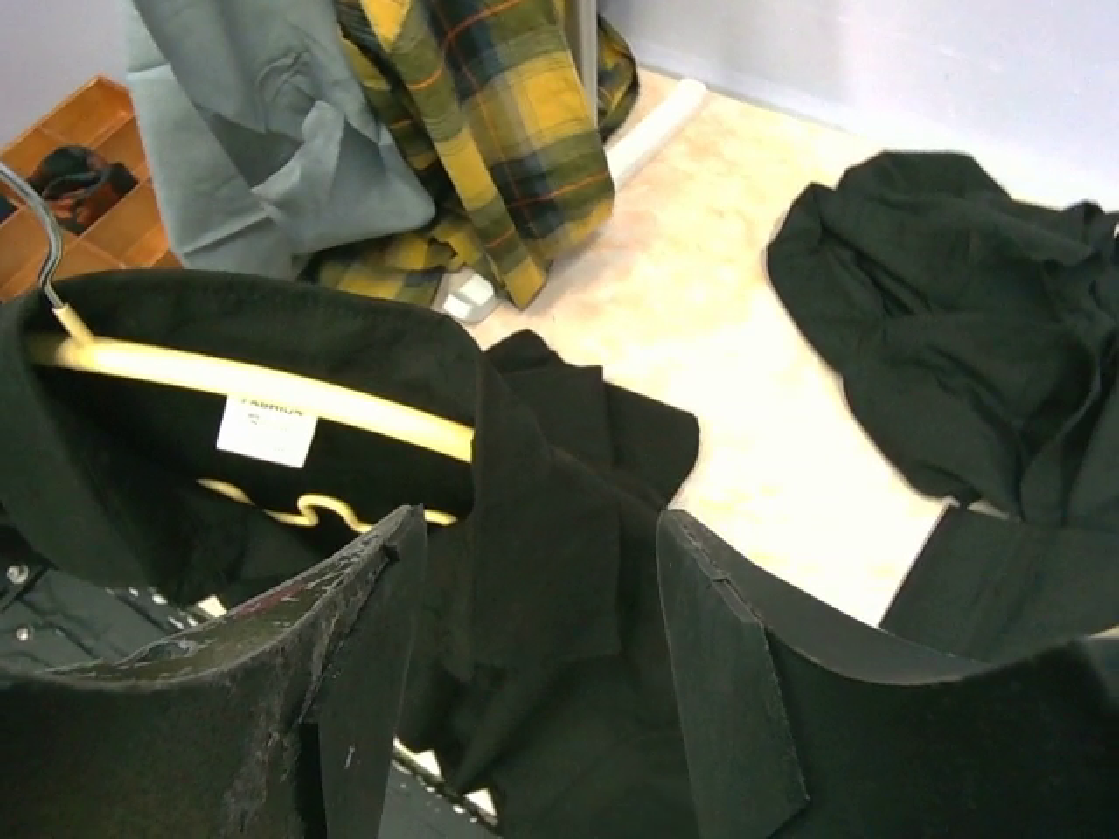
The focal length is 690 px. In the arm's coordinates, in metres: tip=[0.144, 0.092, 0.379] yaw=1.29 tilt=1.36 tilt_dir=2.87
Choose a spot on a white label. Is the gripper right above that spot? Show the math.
White label: at (257, 429)
Going straight down, the gripper lands at: (577, 696)
Gap right in the picture ≈ -0.100 m
Gap up in the picture ≈ 0.054 m
Picture right, in the arm's axes = (cos(yaw), sin(yaw)) = (cos(1.29), sin(1.29)) = (0.277, 0.961)
Picture up, in the arm's axes = (-sin(yaw), cos(yaw)) = (-0.961, 0.277)
Move = gap right × picture right + gap up × picture up = -0.100 × (0.277, 0.961) + 0.054 × (-0.961, 0.277) = (-0.080, -0.081) m
New position = tip + move = (0.144, 0.092) + (-0.080, -0.081) = (0.064, 0.011) m
Distance to move = √((-0.080)² + (-0.081)²) = 0.114 m
Lined up (within 0.02 m)? 0.114 ≥ 0.02, so no
